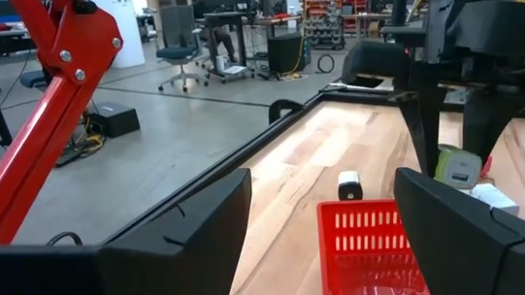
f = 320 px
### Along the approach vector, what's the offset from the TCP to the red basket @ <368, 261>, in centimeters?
~14.1 cm

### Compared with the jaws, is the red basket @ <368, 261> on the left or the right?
Right

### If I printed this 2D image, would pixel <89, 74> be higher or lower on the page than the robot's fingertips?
Higher

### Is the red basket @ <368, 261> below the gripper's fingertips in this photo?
Yes

